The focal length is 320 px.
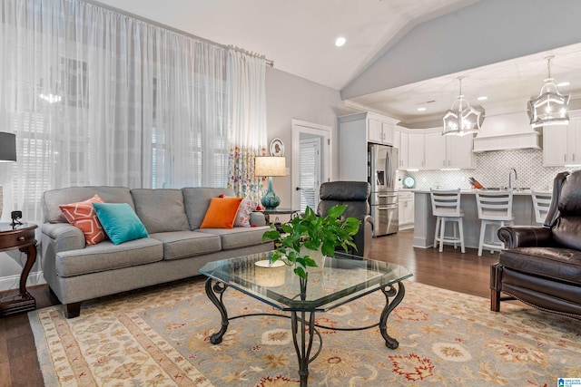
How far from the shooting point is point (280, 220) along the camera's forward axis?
532 centimetres

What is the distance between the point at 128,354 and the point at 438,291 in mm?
2522

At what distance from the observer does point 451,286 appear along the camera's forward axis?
308 centimetres

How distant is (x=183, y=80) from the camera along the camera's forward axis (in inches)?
158

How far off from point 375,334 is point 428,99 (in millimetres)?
5472

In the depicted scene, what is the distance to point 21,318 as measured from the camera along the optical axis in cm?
233

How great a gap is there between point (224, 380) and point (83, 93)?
3.11 metres

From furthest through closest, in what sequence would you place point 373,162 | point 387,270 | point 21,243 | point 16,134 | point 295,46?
point 373,162 > point 295,46 > point 16,134 > point 21,243 > point 387,270

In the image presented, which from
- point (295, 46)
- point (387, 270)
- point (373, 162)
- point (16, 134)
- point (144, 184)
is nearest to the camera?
point (387, 270)

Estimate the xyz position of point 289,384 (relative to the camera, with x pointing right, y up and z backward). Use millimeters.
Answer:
(-7, -920, -1548)

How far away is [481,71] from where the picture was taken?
474cm

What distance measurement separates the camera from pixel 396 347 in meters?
1.88

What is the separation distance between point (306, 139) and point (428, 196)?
2456mm

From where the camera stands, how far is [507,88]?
5586 mm

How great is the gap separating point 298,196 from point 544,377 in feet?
14.1

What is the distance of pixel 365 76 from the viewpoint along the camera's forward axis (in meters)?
5.95

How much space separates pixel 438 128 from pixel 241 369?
714cm

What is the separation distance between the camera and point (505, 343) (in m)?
1.94

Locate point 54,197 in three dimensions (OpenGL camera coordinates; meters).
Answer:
(-2.12, -0.03, -2.89)

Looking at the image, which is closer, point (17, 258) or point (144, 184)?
point (17, 258)

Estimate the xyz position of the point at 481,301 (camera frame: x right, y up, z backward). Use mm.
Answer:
(1577, -892, -2660)

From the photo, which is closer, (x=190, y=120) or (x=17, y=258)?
(x=17, y=258)

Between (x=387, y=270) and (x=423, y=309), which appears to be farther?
(x=423, y=309)
